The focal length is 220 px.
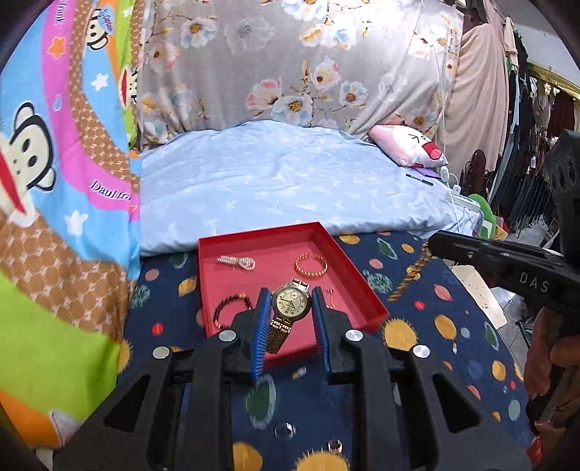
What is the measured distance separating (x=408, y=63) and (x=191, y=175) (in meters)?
1.242

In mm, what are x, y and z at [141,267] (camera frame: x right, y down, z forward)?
(-293, 63, 368)

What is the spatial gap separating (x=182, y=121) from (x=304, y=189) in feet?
2.562

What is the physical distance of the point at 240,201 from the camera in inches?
20.08

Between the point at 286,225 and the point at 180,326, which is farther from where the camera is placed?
the point at 286,225

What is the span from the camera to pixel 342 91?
969mm

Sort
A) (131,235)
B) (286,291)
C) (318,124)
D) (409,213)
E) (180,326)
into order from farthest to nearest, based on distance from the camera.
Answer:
(318,124) → (409,213) → (131,235) → (180,326) → (286,291)

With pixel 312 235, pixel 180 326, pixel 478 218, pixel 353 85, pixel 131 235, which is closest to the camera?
pixel 180 326

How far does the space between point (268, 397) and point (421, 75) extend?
1461 mm

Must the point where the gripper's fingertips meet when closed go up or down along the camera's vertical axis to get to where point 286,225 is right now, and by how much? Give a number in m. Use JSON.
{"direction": "up", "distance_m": 0.055}

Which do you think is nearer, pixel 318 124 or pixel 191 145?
pixel 191 145

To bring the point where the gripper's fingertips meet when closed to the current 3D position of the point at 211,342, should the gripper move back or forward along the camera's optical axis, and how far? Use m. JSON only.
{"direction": "back", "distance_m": 0.057}

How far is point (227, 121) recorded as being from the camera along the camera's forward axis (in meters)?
0.989

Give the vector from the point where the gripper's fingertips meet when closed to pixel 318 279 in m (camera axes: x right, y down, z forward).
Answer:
(0.051, 0.043, 0.257)

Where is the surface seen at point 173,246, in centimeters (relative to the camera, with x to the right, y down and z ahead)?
(-21.9, 2.1, 37.9)

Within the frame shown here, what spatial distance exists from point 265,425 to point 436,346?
287 mm

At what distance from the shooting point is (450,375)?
1.92 inches

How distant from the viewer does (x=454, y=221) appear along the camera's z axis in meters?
0.610

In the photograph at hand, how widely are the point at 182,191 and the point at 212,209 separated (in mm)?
125

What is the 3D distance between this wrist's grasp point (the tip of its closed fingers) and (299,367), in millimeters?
183

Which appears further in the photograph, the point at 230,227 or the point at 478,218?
the point at 478,218

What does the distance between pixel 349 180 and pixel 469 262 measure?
2.031 ft

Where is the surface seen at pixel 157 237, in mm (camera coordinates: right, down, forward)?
(-257, 4, 378)

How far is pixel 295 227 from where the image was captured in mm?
436

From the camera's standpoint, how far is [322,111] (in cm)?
105.5

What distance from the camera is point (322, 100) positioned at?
100.3 cm

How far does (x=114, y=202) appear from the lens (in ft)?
1.224
